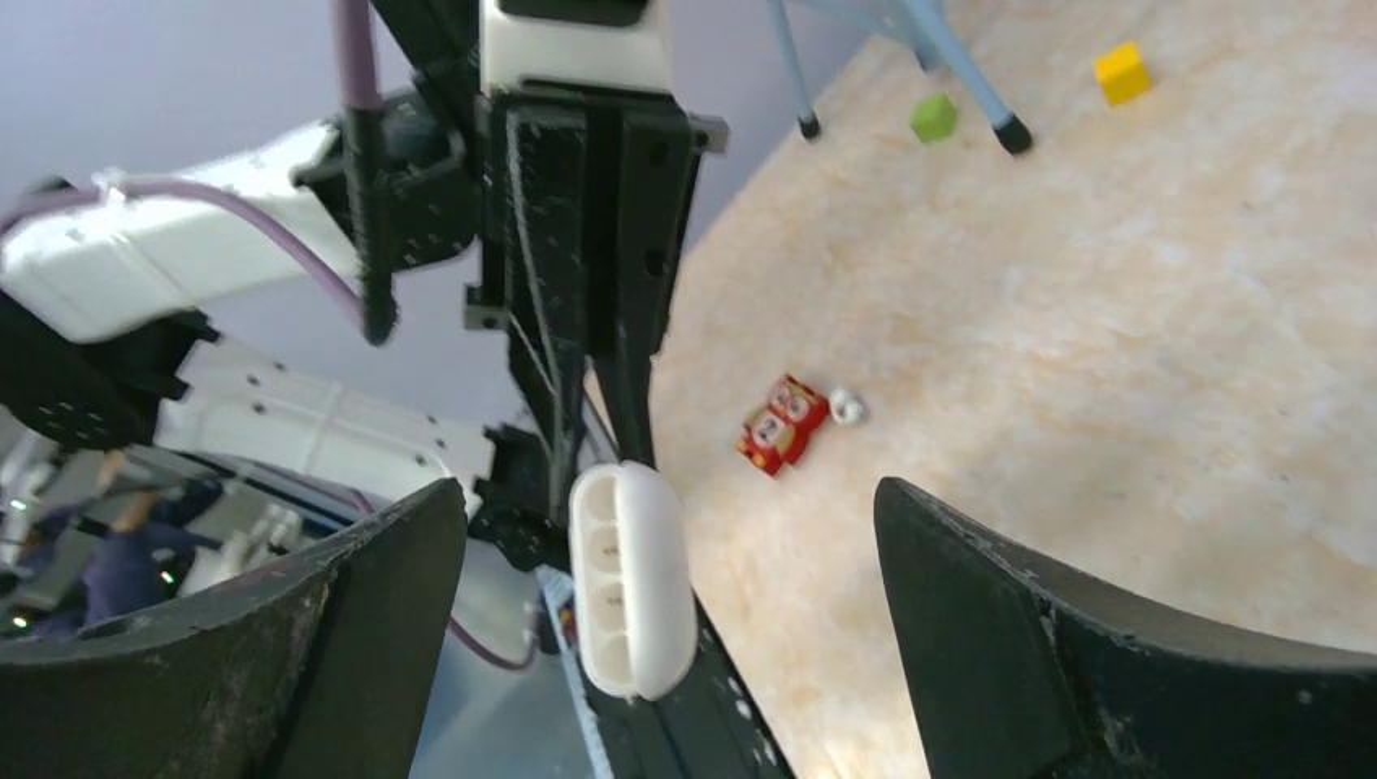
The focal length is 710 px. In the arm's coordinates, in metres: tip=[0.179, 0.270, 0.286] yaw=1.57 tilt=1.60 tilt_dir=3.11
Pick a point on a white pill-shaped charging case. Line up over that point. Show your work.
White pill-shaped charging case: pixel (634, 591)
Spot straight below the gripper: (1092, 766)
Gap right in the image ≈ -0.045 m
Gap up in the image ≈ 0.006 m
Image right, in the arm's axes = (cos(yaw), sin(yaw)) = (cos(1.57), sin(1.57)) = (0.001, 1.000)
Image up, in the arm's axes = (-sin(yaw), cos(yaw)) = (-1.000, 0.001)
Move = gap right × image right + gap up × image up = -0.045 × (0.001, 1.000) + 0.006 × (-1.000, 0.001) = (-0.006, -0.045) m
New position = tip + move = (0.179, 0.270) + (-0.006, -0.045) = (0.173, 0.225) m
Length of the move = √((-0.006)² + (-0.045)²) = 0.045 m
Lined up before moving (within 0.02 m)? 0.045 ≥ 0.02, so no
